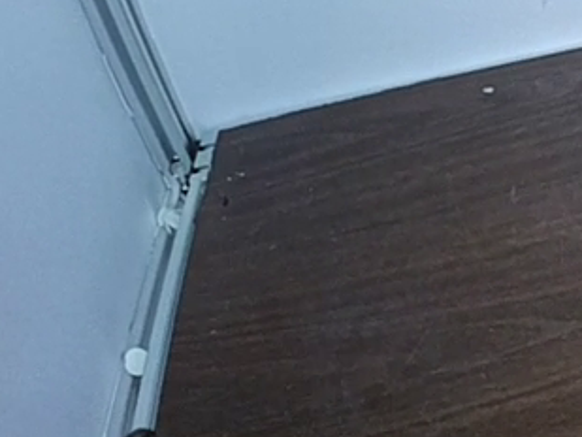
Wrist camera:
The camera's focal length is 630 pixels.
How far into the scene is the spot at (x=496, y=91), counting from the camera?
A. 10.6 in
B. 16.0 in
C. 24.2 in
B
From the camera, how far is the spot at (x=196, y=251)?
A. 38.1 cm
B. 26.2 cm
A
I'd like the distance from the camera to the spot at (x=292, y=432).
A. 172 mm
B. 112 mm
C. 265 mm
C
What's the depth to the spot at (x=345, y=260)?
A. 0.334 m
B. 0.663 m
A
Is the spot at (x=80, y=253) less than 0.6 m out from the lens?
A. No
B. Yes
B
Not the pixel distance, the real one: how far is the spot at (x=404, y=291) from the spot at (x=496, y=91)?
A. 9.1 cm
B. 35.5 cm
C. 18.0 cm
C
